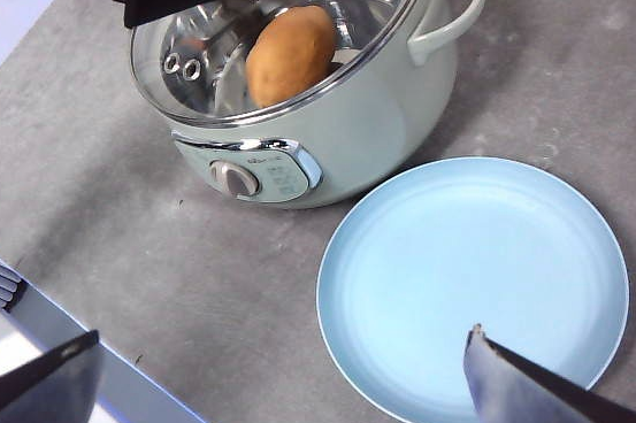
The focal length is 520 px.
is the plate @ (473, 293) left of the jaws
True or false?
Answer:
False.
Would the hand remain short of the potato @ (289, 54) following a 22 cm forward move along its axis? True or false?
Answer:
True.
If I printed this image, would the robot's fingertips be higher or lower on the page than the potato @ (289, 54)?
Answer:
Lower.
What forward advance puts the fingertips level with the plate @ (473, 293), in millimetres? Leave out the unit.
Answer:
214
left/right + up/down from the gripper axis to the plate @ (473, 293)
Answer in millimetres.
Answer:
right by 132, down by 93
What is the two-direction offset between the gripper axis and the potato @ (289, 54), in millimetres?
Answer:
right by 3, up by 64
